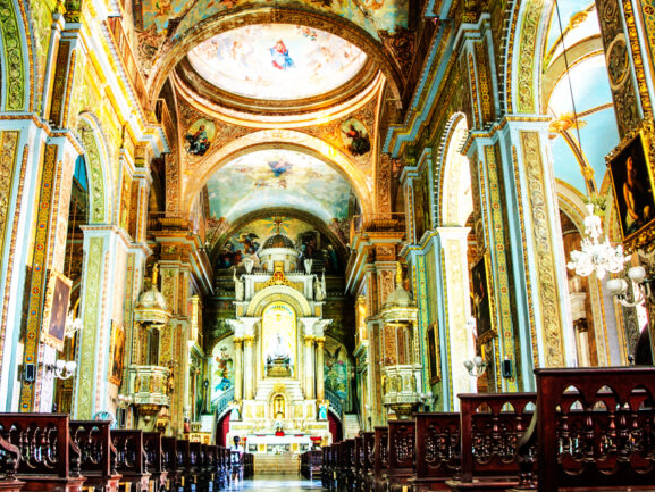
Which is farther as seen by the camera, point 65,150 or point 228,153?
point 228,153

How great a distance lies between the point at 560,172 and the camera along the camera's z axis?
16518 millimetres

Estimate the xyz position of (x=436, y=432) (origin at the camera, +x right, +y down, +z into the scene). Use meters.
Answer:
(1.00, 1.71, 6.22)

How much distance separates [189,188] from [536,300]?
13.8 meters

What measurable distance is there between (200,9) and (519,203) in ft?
30.6

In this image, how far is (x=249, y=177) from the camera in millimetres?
25013

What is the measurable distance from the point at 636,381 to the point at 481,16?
7.45 m

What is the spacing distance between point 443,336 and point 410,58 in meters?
6.35

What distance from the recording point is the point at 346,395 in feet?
90.4

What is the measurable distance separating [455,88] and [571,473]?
8793 mm

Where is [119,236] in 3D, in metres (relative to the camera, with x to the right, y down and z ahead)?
(-4.01, -0.18, 12.72)

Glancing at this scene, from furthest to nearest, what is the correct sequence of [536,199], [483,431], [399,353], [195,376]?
[195,376] → [399,353] → [536,199] → [483,431]

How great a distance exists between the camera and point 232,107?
812 inches

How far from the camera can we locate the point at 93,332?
1160cm

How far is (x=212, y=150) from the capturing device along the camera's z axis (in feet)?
67.1

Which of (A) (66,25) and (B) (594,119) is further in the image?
(B) (594,119)

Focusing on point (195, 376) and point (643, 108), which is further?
point (195, 376)

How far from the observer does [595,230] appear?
26.4 ft

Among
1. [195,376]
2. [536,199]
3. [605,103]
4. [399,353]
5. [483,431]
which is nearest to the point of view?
[483,431]

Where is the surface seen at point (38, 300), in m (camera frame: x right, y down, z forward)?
(-3.66, 0.69, 8.28)

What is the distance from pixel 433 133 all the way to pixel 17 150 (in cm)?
782

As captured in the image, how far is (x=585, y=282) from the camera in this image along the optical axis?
17.4 m

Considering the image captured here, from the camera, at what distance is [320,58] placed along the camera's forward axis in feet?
66.6
